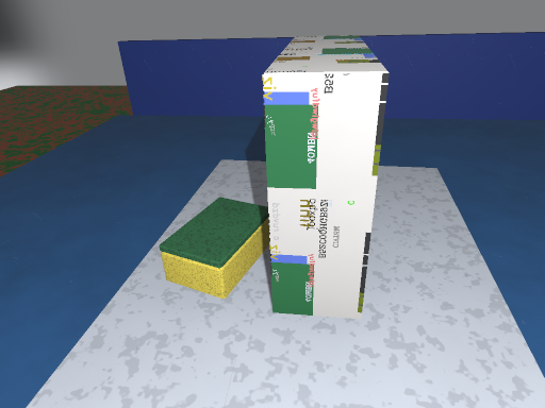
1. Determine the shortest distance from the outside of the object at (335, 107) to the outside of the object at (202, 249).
12 millimetres
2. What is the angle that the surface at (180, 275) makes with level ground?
90 degrees
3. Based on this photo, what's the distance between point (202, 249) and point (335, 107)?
157 millimetres
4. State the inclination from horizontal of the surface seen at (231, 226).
0 degrees
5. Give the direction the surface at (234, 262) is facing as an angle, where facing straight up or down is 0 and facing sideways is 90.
89 degrees
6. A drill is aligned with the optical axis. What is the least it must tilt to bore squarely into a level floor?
61 degrees
